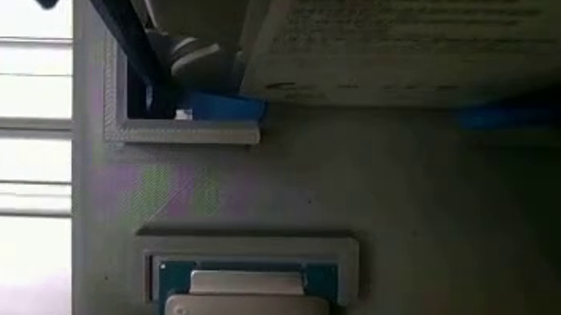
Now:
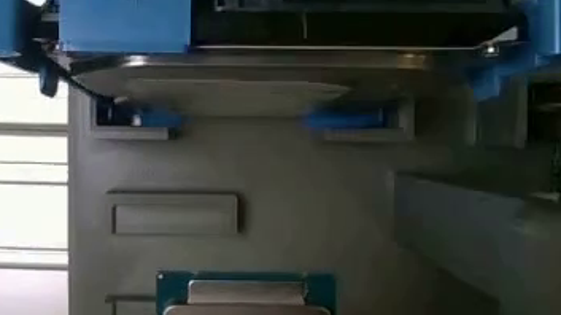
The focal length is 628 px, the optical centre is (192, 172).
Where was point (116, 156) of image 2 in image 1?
[154, 171]
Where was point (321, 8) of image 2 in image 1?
moved
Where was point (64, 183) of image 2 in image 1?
[66, 214]
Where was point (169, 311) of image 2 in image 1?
moved
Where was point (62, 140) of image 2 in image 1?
[64, 144]
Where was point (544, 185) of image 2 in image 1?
out of view
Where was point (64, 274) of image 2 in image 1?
out of view
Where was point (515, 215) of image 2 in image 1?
out of view
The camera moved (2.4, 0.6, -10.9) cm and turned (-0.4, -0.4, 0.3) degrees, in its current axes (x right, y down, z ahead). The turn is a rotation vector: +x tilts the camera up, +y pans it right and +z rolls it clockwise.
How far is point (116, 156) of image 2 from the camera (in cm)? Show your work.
Match in image 1: (154, 171)
Lens distortion: small
Without the rotation = (154, 171) rotated by (0.4, 0.4, -0.3) degrees = (158, 167)
Shift in x = 158 - 116 = 42 px
Pixels from centre = 158 - 192 = -34 px
Depth = (focal length * move right - pixels from centre * move ahead) / shift = (628 * 2.4 - (-34) * (-10.9)) / 42 = (1507.2 - 370.6) / 42 = 1136.6 / 42 = 27.1 cm
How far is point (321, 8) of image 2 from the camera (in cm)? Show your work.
Match in image 1: it moved, so can't triangulate
Depth ≈ 12.5 cm
